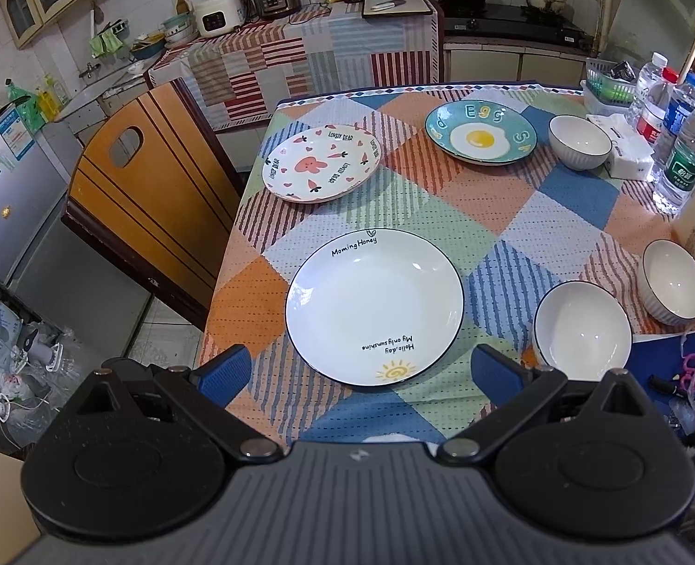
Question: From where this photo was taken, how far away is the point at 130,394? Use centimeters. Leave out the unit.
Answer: 8.1

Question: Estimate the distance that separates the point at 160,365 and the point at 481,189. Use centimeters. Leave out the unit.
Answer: 136.6

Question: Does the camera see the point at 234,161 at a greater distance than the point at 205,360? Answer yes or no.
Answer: yes

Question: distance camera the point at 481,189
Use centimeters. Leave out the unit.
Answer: 48.1

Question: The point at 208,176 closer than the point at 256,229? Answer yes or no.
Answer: no

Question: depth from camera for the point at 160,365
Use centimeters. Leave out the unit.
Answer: 128.2

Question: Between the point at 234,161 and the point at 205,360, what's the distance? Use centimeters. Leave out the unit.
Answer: 154.5

